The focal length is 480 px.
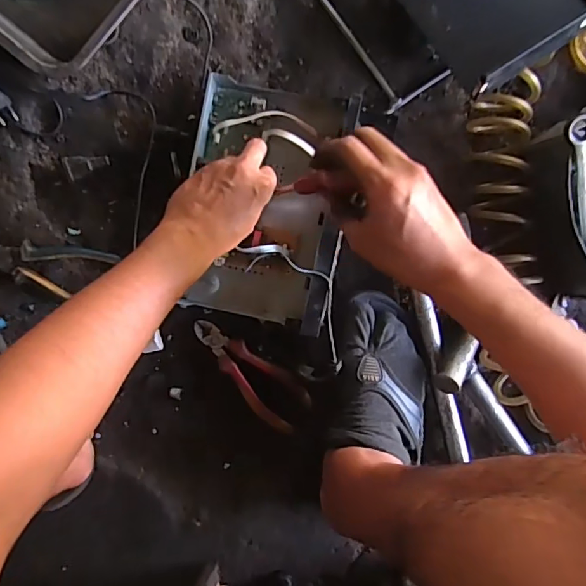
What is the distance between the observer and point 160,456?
0.610 metres

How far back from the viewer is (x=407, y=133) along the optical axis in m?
0.588

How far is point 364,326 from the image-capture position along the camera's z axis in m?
0.567

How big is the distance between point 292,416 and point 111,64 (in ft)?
1.558

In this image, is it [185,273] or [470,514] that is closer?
[470,514]

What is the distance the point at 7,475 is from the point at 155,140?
1.347ft

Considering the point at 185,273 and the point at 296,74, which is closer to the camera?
the point at 185,273

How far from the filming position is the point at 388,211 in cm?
36.9

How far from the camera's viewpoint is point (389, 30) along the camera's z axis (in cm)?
57.3

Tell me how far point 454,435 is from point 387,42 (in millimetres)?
481

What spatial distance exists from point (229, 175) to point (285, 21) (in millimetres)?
246

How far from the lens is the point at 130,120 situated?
0.575 meters

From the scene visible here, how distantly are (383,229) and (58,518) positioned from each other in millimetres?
577

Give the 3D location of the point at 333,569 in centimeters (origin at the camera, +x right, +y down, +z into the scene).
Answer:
(5.1, 35.7, 63.8)

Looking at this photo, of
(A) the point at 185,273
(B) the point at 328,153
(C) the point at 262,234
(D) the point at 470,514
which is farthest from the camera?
(C) the point at 262,234

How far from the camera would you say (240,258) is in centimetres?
58.1

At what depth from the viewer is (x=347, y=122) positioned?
1.725 ft

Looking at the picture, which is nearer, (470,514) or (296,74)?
(470,514)

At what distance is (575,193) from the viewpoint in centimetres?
54.5

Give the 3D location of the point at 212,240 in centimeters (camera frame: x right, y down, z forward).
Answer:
(-7.7, -5.1, 45.5)

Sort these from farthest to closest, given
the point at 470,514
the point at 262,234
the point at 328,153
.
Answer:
the point at 262,234 > the point at 328,153 > the point at 470,514

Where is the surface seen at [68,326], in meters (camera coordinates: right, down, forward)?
(-0.161, 0.024, 0.342)

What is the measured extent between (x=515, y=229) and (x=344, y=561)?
47.1cm
